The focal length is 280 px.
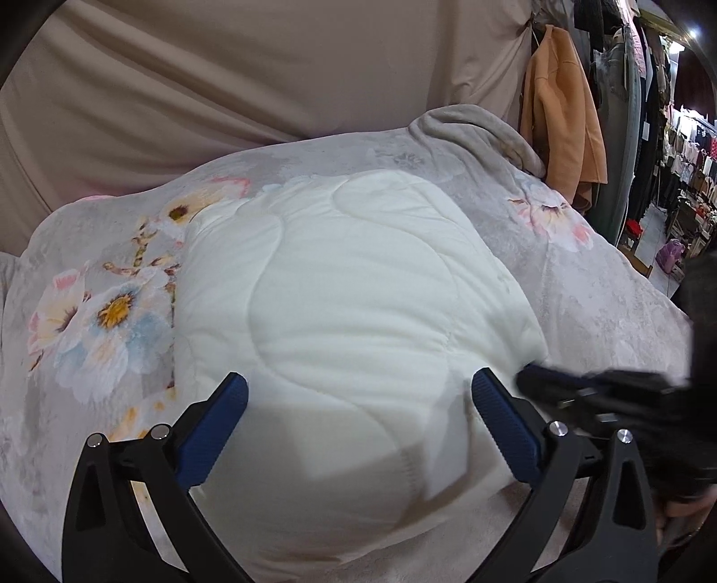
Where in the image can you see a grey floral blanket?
[103, 314]

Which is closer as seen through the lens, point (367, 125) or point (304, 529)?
point (304, 529)

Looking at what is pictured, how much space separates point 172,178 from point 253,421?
56.3cm

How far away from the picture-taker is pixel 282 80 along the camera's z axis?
0.39 metres

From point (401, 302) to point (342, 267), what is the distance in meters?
0.04

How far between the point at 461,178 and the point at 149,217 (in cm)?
56.6

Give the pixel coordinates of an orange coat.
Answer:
(565, 117)

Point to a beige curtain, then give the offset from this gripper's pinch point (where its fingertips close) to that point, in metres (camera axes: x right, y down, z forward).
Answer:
(269, 81), offset (-0.162, -0.432, 0.250)

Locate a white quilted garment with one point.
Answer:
(350, 305)

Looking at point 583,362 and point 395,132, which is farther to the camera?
point 395,132

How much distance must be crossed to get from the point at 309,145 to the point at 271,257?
1.437 ft

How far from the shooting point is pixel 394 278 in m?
0.14

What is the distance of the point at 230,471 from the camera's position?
0.10 meters

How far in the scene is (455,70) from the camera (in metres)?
0.45

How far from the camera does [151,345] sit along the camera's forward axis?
22.7 cm

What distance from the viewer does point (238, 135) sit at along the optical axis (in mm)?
450

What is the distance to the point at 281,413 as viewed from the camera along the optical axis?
0.11 metres

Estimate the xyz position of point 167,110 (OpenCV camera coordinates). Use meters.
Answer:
(-0.344, -0.336, 0.325)

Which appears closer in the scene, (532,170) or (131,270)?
(131,270)

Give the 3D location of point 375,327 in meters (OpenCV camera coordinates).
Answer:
(0.009, 0.015, 0.129)

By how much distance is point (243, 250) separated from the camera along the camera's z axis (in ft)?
0.54
